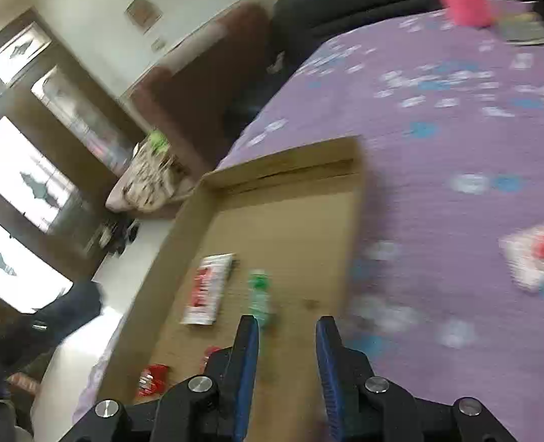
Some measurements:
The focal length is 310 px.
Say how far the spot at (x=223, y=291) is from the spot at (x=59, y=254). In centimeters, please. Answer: The Euclidean distance from the spot at (x=223, y=291) to the spot at (x=59, y=254) measures 293.0 cm.
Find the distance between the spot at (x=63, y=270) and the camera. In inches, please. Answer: Along the camera's viewing axis, the spot at (x=63, y=270) is 96.4 in out.
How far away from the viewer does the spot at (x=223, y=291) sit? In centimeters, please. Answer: The distance between the lens and the spot at (x=223, y=291) is 26.5 cm.
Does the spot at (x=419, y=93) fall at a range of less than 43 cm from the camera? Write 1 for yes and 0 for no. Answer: 1
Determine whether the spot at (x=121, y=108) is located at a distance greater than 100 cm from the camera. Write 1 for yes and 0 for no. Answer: 1
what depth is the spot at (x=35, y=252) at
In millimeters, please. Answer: In this image, the depth of the spot at (x=35, y=252) is roughly 2233 mm.
